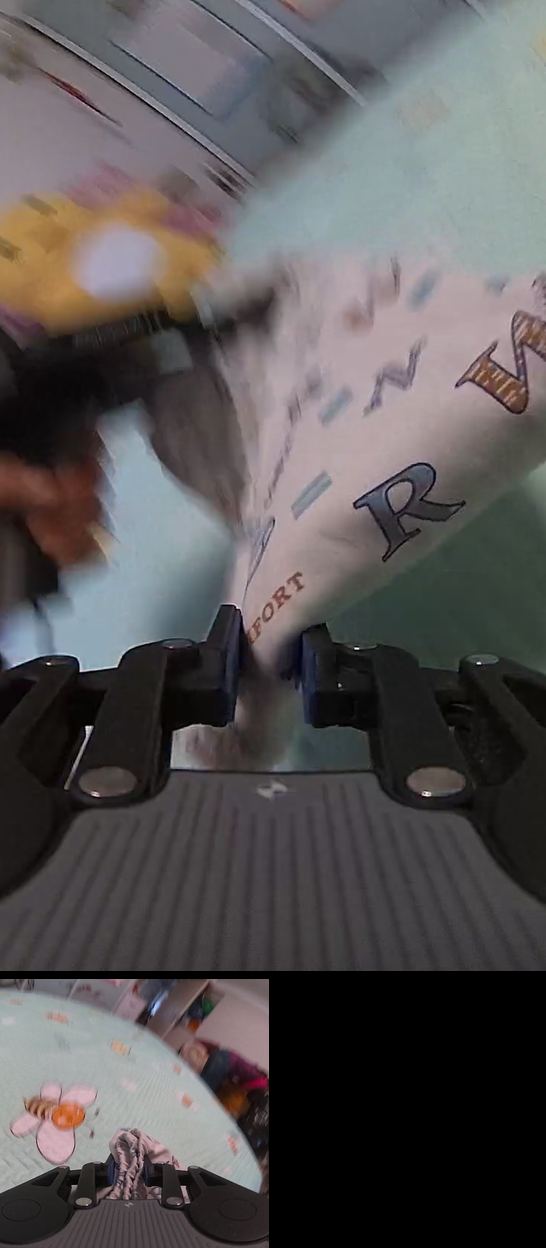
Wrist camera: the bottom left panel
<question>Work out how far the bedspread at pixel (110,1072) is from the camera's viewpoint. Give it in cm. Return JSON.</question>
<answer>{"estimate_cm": 40.3}</answer>
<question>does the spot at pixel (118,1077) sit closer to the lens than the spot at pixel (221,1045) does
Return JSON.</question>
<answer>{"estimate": true}</answer>
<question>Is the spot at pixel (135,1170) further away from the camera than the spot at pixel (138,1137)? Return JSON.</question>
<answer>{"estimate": false}</answer>
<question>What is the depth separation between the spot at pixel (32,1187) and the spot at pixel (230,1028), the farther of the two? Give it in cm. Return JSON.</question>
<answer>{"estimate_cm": 169.9}</answer>
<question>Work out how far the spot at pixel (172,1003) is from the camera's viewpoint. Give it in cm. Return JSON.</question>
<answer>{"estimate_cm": 228.6}</answer>
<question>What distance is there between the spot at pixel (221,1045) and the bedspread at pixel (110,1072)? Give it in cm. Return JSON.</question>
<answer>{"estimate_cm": 224.5}</answer>
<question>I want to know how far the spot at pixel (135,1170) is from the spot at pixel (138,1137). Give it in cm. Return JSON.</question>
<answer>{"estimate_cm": 3.4}</answer>
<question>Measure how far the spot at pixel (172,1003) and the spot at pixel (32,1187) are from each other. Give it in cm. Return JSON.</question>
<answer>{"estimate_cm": 316.0}</answer>
